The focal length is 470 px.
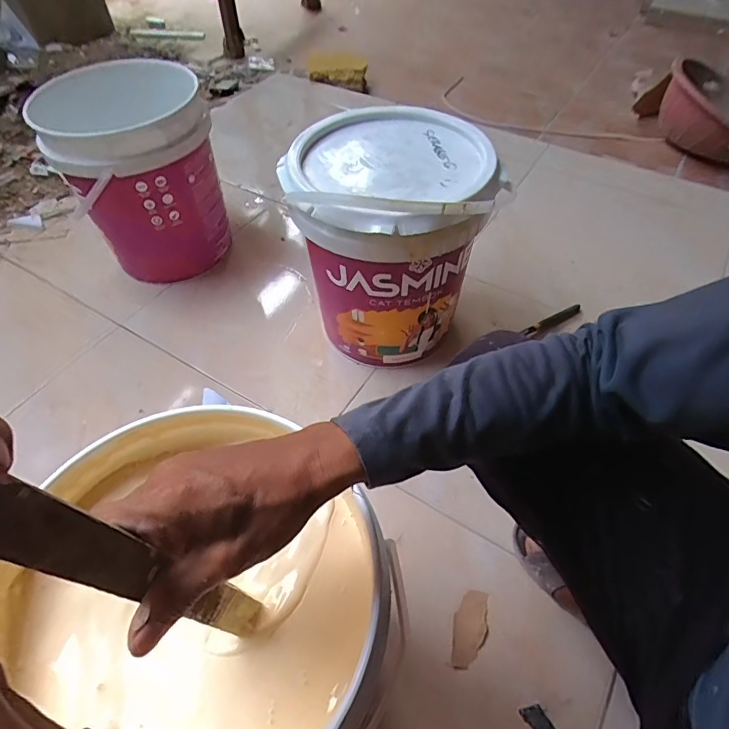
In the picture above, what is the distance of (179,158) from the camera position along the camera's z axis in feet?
2.68

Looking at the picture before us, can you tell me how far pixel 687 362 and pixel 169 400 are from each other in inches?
30.18

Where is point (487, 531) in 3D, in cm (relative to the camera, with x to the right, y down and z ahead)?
(18.0, 24.3, 68.8)

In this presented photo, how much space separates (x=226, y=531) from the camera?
25.5 centimetres

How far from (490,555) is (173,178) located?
2.652 ft

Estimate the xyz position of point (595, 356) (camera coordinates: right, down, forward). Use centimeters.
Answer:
(16.4, -0.6, 33.4)

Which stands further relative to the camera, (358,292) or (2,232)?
(2,232)

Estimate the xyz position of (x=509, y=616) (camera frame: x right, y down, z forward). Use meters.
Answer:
(0.190, 0.329, 0.617)

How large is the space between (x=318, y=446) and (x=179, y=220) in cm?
75.4

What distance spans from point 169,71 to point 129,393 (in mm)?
580

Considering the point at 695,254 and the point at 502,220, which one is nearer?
the point at 502,220

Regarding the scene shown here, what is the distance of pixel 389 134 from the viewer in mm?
706

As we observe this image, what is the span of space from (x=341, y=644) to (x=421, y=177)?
551mm

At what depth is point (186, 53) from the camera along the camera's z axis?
6.040ft

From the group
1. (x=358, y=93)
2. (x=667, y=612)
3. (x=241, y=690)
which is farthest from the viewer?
(x=358, y=93)

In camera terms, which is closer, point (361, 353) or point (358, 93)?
point (361, 353)

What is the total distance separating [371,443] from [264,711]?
21.4cm

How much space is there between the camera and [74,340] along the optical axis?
2.966 ft

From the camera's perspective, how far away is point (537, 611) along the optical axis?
24.44 inches

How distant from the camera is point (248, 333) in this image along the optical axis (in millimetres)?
920

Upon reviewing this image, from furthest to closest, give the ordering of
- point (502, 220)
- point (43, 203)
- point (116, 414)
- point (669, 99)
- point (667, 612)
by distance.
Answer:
point (669, 99)
point (43, 203)
point (502, 220)
point (116, 414)
point (667, 612)

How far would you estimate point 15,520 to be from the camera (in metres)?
0.18

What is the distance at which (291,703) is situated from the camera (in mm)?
337
